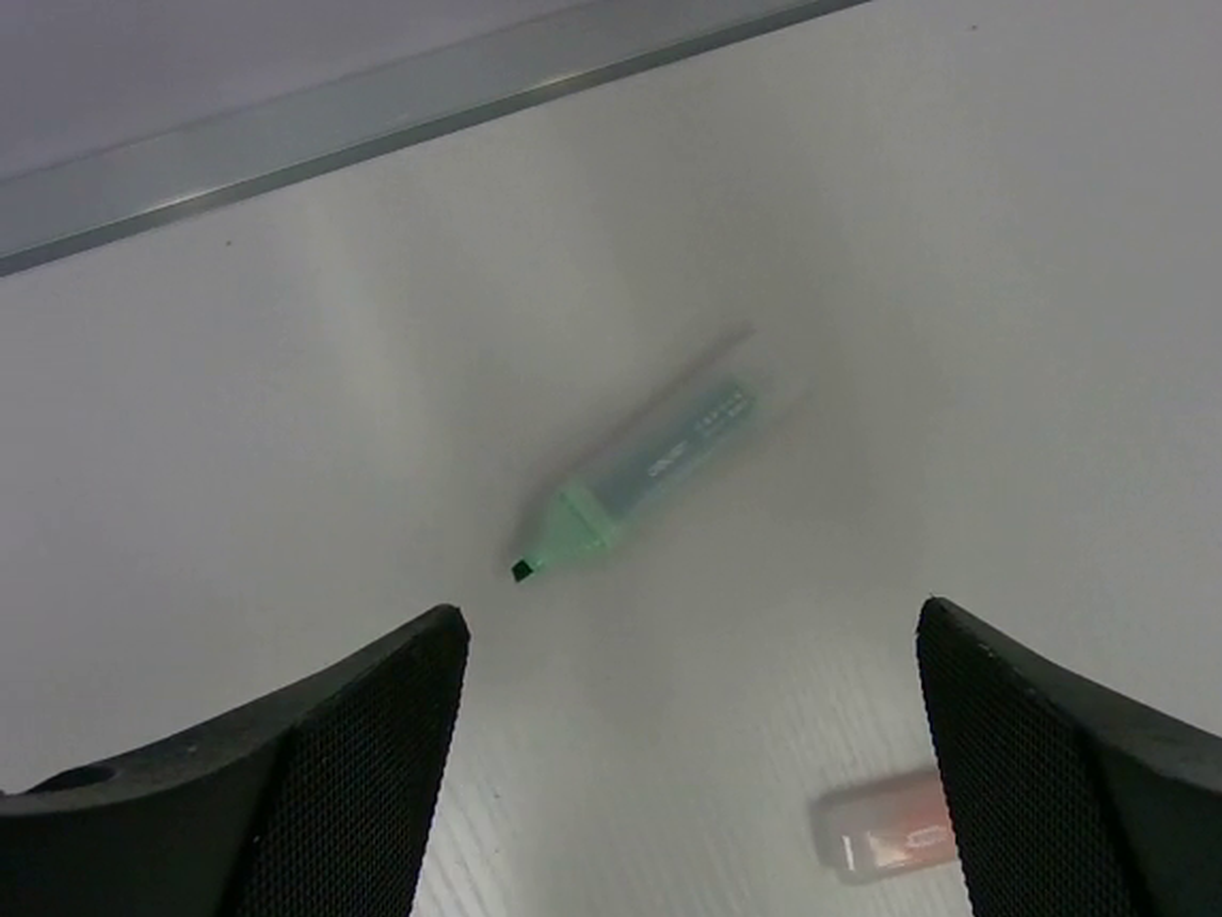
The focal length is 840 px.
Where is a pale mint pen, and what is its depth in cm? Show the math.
Position in the image: (751, 382)
Opposite edges: (512, 575), (791, 348)
Span in the image = sqrt((791 - 512)**2 + (575 - 348)**2) = 360 px
Physical span ~ 10.8 cm
Distance = focal length * physical span / span in the image = 840 * 10.8 / 360 = 25.2 cm
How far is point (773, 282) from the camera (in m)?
0.26
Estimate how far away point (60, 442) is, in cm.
22.5
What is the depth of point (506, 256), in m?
0.24
